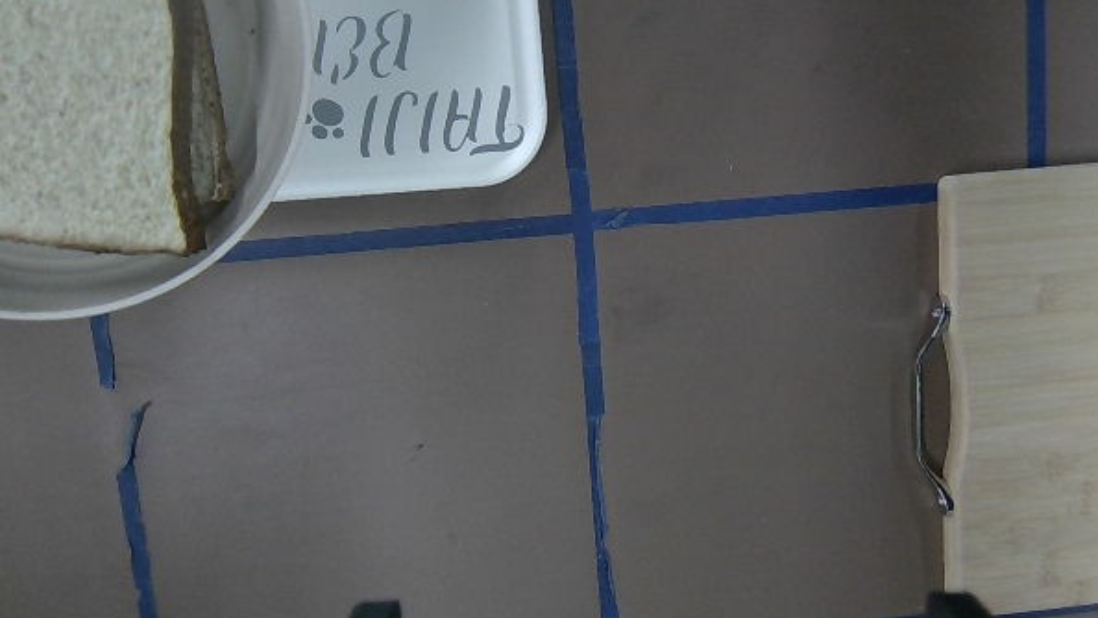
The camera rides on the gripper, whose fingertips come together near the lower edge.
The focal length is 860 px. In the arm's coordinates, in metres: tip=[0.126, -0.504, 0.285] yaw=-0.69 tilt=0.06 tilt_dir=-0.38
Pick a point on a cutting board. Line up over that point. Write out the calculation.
Cutting board: pixel (1061, 258)
Spot straight below the gripper: (590, 365)
Error right in the image: about 0.242 m
Error up in the image: about 0.051 m
Image right, in the arm's axes = (cos(yaw), sin(yaw)) = (cos(-0.69), sin(-0.69)) = (0.771, -0.637)
Image up, in the arm's axes = (-sin(yaw), cos(yaw)) = (0.637, 0.771)
Move = error right * image right + error up * image up = 0.242 * (0.771, -0.637) + 0.051 * (0.637, 0.771) = (0.219, -0.115) m
Target = tip + move = (0.126, -0.504) + (0.219, -0.115) = (0.345, -0.619) m
Distance to move = sqrt(0.219^2 + (-0.115)^2) = 0.247 m
Lined up before moving (within 0.02 m)? 0.247 >= 0.02, so no
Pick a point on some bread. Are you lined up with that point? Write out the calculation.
Bread: pixel (108, 74)
Spot straight below the gripper: (590, 365)
Error right in the image: about -0.158 m
Error up in the image: about 0.125 m
Image right, in the arm's axes = (cos(yaw), sin(yaw)) = (cos(-0.69), sin(-0.69)) = (0.771, -0.637)
Image up, in the arm's axes = (-sin(yaw), cos(yaw)) = (0.637, 0.771)
Move = error right * image right + error up * image up = -0.158 * (0.771, -0.637) + 0.125 * (0.637, 0.771) = (-0.042, 0.197) m
Target = tip + move = (0.126, -0.504) + (-0.042, 0.197) = (0.084, -0.307) m
Distance to move = sqrt((-0.042)^2 + 0.197^2) = 0.201 m
Lined up (within 0.02 m)? 0.201 >= 0.02, so no
